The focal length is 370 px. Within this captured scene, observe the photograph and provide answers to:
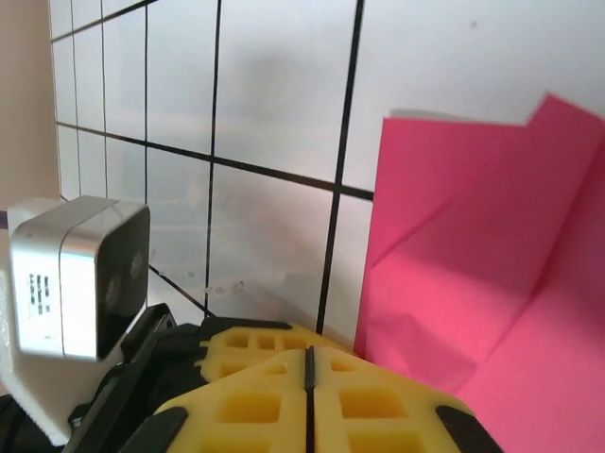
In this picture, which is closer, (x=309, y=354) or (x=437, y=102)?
(x=309, y=354)

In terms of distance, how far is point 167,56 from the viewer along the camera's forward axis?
25.1cm

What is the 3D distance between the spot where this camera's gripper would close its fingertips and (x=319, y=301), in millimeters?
77

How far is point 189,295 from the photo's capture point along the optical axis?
26.4 centimetres

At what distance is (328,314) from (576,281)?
0.310 ft

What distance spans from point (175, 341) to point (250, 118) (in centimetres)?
11.3

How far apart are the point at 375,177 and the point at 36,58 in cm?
56.0

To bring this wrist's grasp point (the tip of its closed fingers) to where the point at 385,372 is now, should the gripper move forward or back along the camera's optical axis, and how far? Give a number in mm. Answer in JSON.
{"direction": "back", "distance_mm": 18}

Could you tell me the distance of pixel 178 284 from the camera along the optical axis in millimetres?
275

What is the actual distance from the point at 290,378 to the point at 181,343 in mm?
91

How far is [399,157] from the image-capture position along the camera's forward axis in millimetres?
132

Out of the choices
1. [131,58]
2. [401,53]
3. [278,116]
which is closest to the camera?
[401,53]

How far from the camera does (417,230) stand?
13.0 centimetres

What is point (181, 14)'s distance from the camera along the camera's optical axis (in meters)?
0.233

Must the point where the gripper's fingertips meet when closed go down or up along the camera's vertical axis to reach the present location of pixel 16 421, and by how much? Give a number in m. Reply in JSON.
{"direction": "down", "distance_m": 0.040}

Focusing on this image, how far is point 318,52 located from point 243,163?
2.79 inches

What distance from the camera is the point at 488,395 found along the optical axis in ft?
0.389

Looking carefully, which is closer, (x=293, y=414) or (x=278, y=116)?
(x=293, y=414)

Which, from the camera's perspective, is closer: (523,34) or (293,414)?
(293,414)

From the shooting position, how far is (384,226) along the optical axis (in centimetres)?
14.0

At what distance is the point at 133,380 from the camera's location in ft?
0.433

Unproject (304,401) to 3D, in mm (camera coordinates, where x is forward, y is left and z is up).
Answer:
(66, 0, -30)

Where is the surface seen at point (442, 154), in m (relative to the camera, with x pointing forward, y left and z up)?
(0.121, -0.046, 0.025)

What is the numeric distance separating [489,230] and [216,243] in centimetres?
16.1

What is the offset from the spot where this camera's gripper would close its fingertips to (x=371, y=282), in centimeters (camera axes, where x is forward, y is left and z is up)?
(5.4, -2.5, 1.4)

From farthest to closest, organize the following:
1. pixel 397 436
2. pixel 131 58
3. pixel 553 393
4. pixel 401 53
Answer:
1. pixel 131 58
2. pixel 401 53
3. pixel 553 393
4. pixel 397 436

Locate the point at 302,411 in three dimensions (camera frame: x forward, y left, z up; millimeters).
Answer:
(62, 0, -30)
